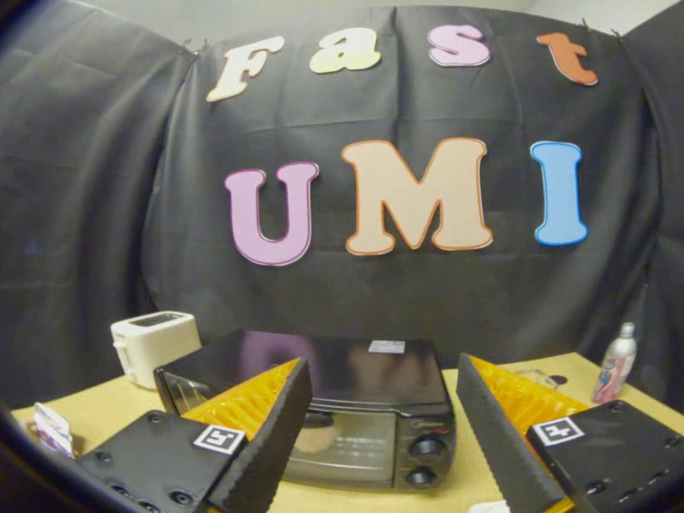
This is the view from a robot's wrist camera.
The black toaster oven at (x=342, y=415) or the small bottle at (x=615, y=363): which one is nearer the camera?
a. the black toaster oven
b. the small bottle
a. the black toaster oven
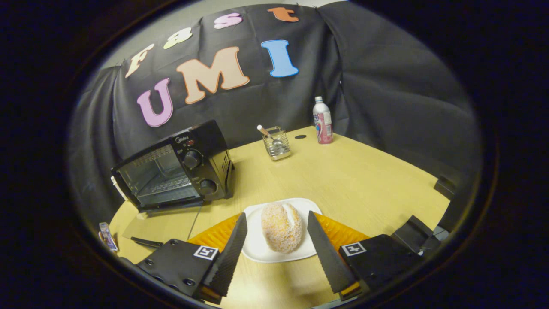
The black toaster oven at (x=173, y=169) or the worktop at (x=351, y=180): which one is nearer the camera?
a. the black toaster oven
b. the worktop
b. the worktop
